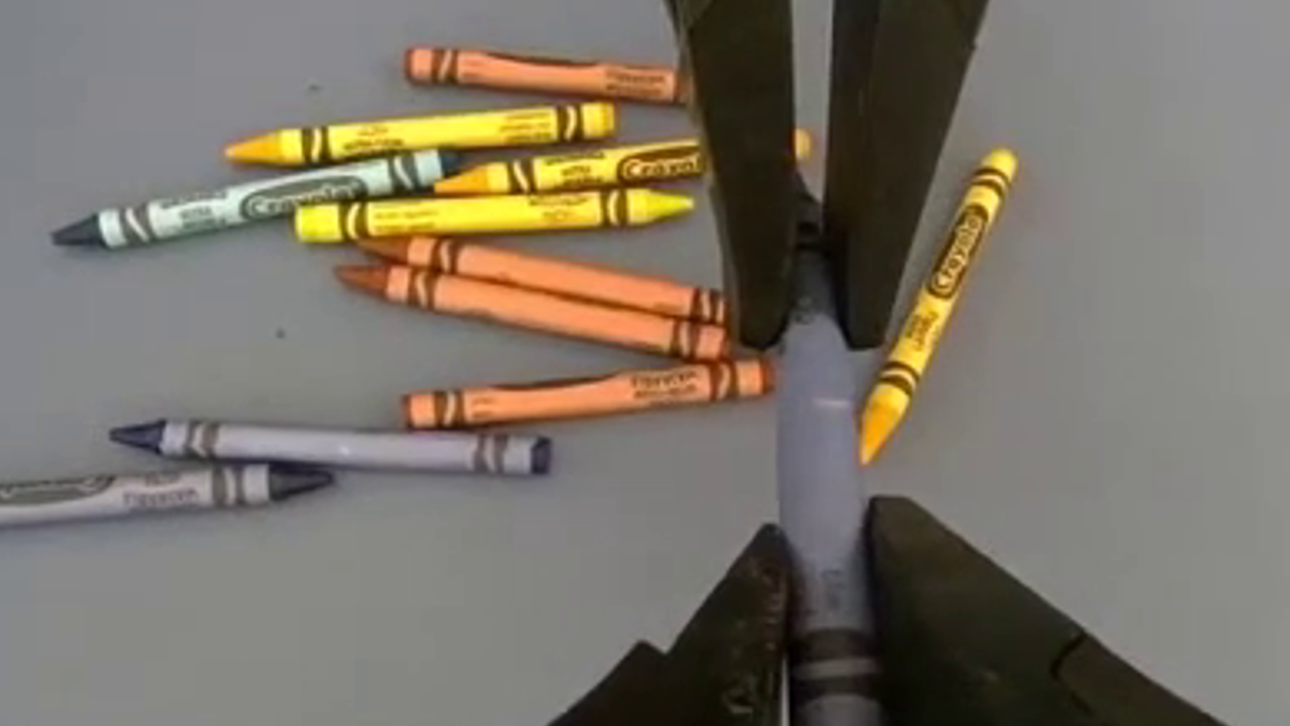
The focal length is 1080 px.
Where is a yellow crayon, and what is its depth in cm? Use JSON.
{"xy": [979, 210], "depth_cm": 26.5}
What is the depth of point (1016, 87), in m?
0.288
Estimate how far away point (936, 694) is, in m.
0.071
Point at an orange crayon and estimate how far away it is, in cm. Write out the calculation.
Position in the image: (426, 290)
Edges: (336, 272), (726, 348)
Apparent size = sqrt((726 - 336)^2 + (348 - 272)^2) = 397 px
Actual size ≈ 9.1 cm
Distance = focal length * actual size / apparent size = 1080 * 9.1 / 397 = 24.8 cm
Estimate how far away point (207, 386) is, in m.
0.235
